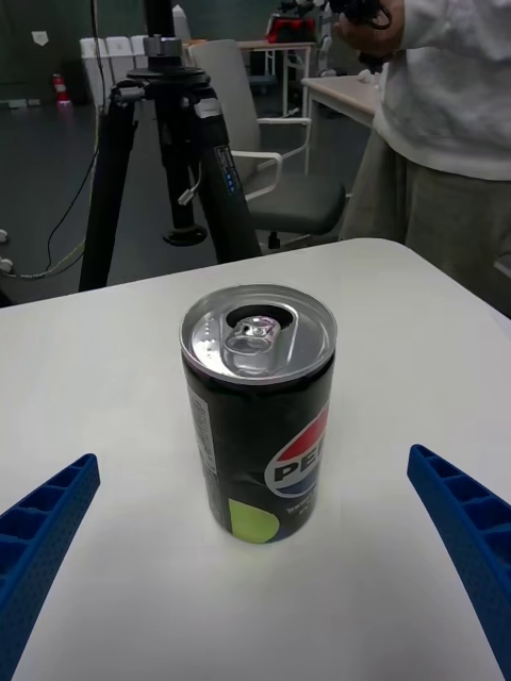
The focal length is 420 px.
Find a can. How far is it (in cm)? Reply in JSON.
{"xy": [259, 415], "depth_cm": 12.8}
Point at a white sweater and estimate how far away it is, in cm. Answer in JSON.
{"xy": [448, 97], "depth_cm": 72.2}
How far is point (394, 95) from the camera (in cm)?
79.5
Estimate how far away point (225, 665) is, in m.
0.150
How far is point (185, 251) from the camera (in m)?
2.248
